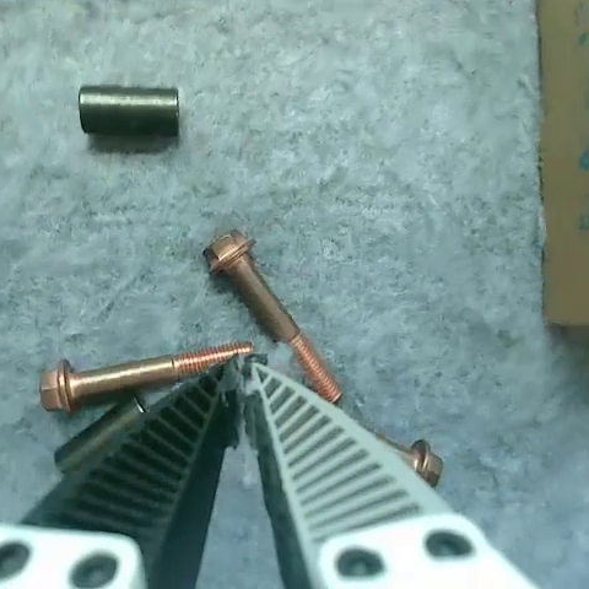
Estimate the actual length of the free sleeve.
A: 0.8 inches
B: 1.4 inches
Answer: B: 1.4 inches
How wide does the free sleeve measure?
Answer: 0.7 inches
